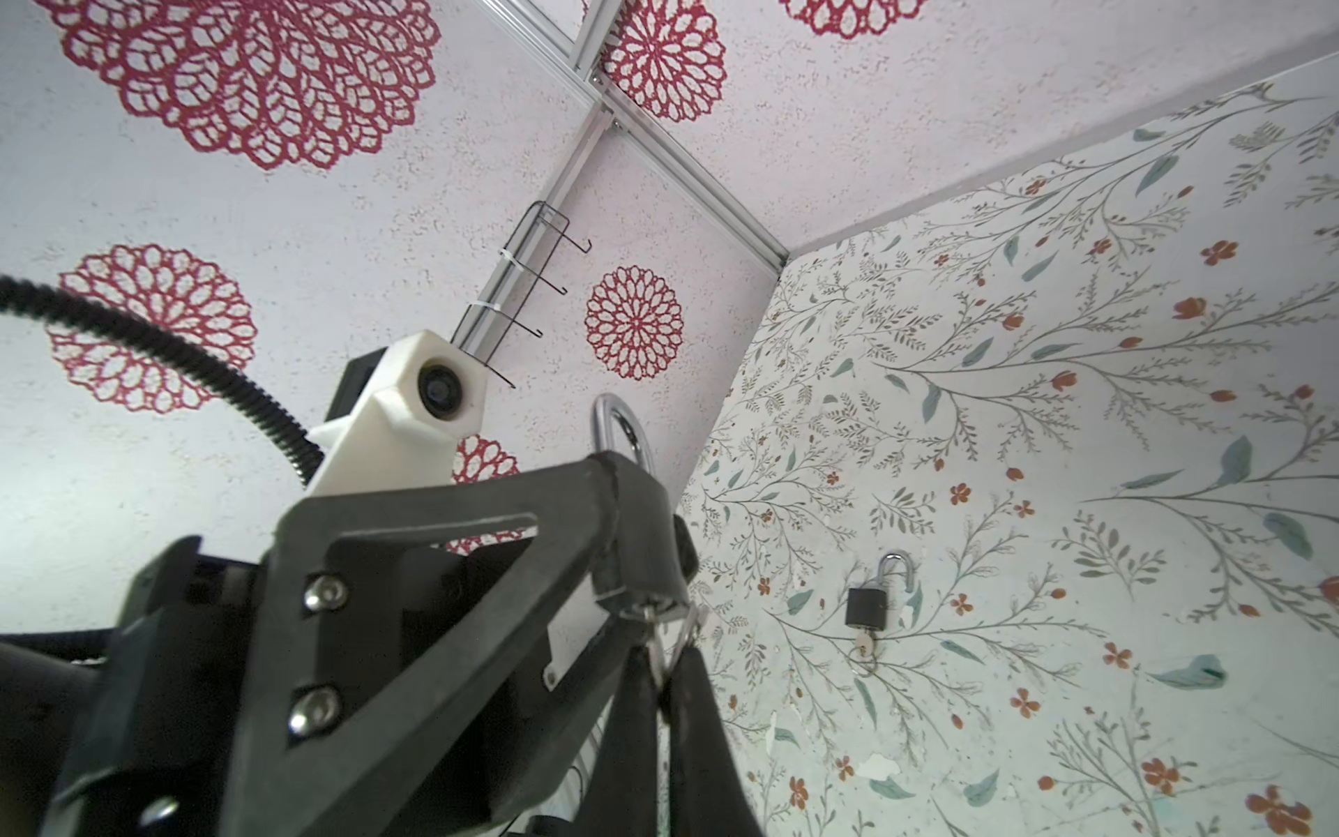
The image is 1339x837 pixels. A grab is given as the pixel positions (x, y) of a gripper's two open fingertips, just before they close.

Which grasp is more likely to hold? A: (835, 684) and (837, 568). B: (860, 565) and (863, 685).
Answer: B

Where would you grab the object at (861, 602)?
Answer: [[841, 619], [899, 625]]

